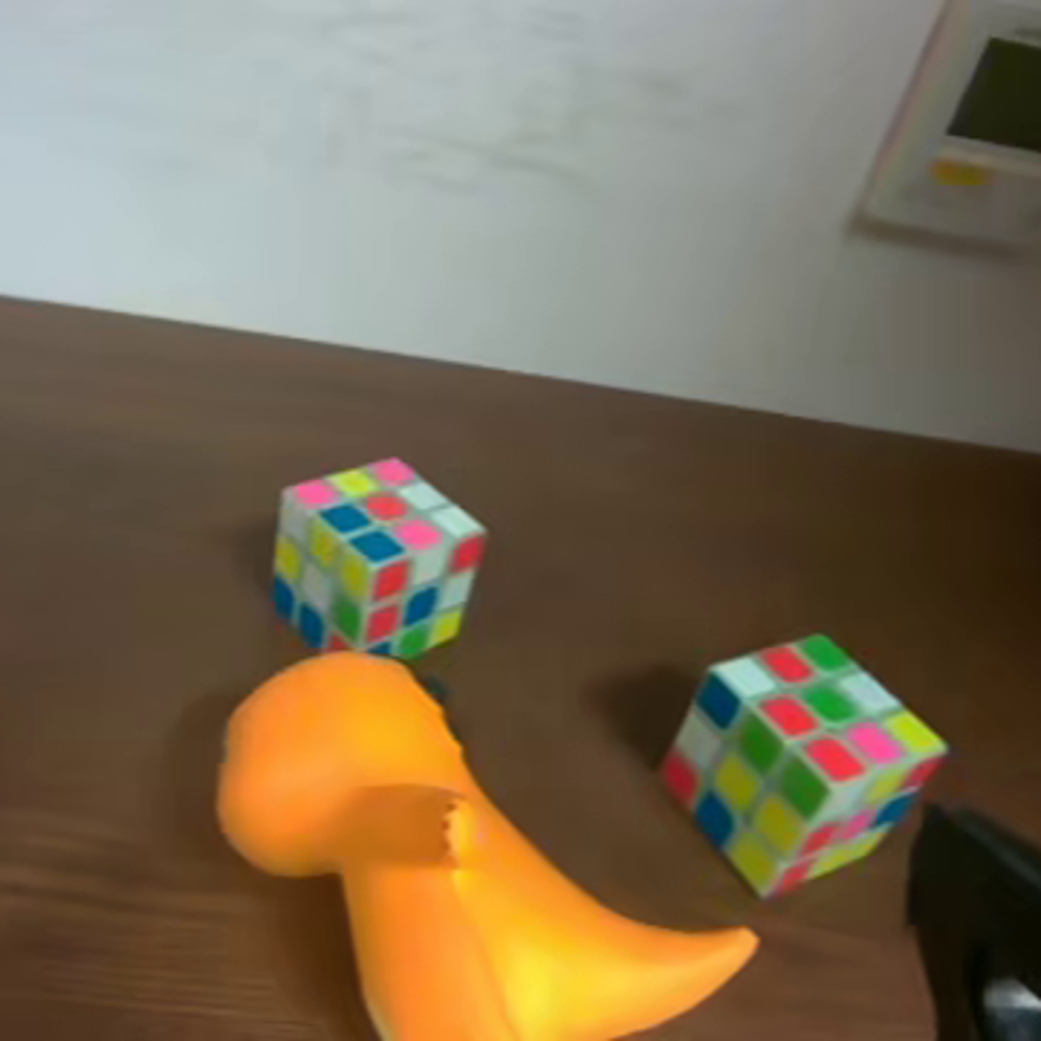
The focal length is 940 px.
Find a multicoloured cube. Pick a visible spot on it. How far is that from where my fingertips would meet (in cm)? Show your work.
Where the fingertips would meet: pixel (403, 861), depth ≈ 9.5 cm
Multicoloured cube: pixel (802, 761), depth ≈ 28.4 cm
Forward = object depth − fingertip depth = 28.4 − 9.5 = 18.9 cm
Right of the fingertips ≈ 12.1 cm
Down from the fingertips ≈ 4.0 cm
Straight-line distance = √(forward² + right² + down²) = √(18.9² + 12.1² + 4.0²) = 22.8 cm
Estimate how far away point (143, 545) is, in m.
0.403
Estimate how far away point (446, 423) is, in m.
0.551
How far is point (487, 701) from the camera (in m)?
0.361
